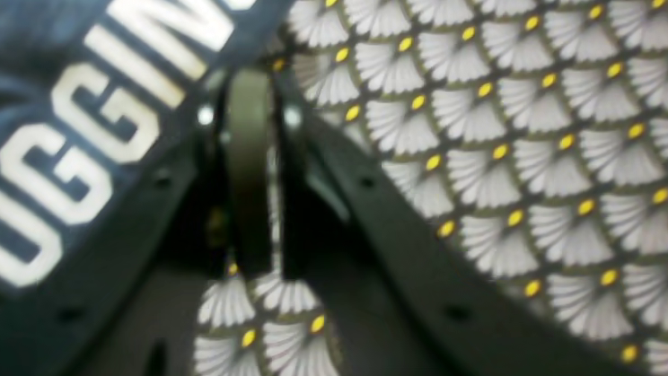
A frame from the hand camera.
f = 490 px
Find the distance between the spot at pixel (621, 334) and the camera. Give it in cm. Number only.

20.6

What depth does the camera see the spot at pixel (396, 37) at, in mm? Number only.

212

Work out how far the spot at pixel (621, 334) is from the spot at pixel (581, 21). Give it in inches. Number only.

5.0

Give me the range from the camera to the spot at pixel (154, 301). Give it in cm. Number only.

6.9

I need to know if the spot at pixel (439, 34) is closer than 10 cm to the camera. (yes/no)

no

